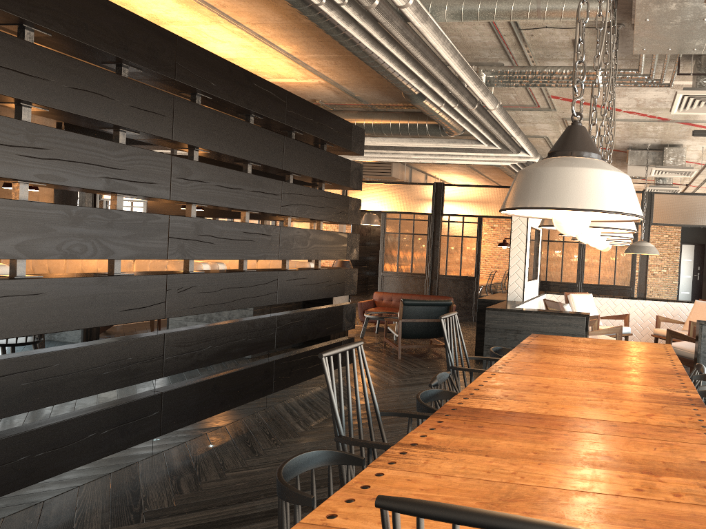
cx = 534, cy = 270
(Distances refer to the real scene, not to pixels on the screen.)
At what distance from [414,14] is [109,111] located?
1.83 m

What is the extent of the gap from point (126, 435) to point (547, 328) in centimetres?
399

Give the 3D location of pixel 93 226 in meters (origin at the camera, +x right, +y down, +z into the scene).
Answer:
(-2.45, -0.24, 3.19)

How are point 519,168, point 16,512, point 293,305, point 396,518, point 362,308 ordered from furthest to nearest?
point 362,308, point 519,168, point 293,305, point 16,512, point 396,518

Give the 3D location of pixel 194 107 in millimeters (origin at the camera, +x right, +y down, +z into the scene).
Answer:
(-2302, -1097, 3868)

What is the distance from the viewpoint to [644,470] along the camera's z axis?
71.6 inches

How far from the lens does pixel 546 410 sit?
2466 mm

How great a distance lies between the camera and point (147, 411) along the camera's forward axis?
3.64 metres

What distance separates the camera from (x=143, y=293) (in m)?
3.55

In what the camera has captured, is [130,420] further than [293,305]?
No

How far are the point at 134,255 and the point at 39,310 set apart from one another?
2.06 feet

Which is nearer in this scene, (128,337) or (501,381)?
(501,381)

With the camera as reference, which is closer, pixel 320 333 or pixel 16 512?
pixel 16 512

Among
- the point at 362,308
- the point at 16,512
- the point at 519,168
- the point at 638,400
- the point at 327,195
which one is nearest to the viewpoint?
the point at 638,400

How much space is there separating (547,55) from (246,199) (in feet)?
8.70

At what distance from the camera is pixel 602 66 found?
4.91 metres

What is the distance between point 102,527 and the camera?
282 centimetres

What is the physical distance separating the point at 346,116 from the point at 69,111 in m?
3.70

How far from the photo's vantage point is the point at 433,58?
3.86 meters

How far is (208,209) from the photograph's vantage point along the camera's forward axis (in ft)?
20.9

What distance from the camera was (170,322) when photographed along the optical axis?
3850mm

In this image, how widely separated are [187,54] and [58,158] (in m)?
1.19

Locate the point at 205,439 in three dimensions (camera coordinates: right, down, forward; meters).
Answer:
(-2.36, 1.22, 4.12)
